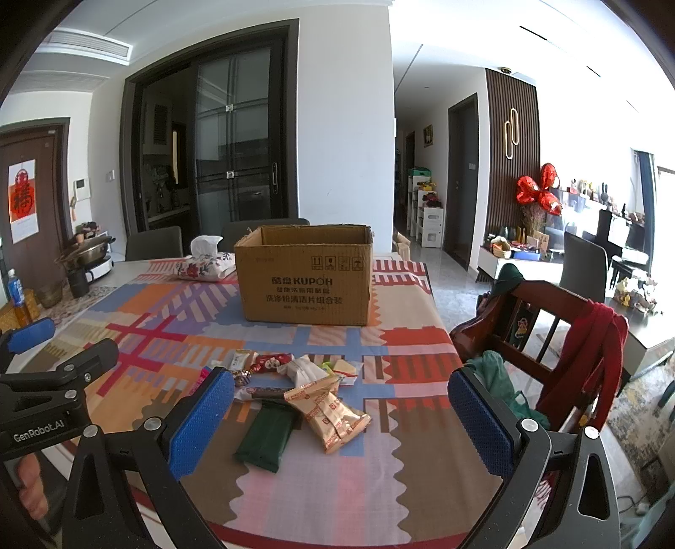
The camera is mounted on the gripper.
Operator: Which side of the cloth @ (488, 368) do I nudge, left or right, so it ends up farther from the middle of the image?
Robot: Left.
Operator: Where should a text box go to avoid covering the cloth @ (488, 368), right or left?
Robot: Left.
